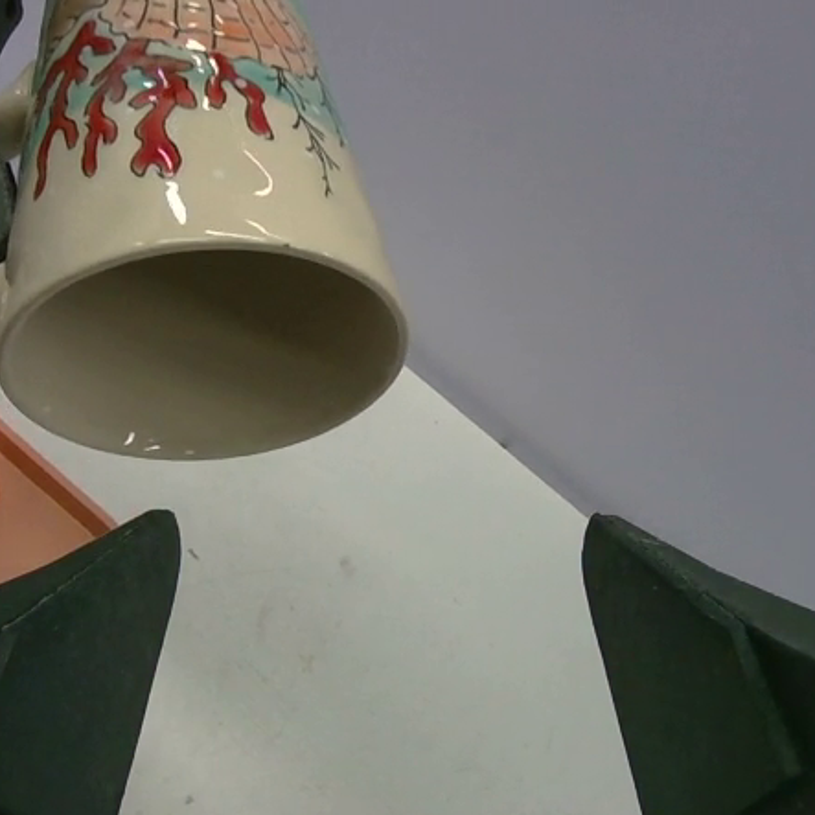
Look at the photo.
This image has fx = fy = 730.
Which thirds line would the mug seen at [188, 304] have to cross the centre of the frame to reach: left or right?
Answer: Right.
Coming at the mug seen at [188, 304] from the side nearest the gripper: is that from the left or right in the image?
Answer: Right.
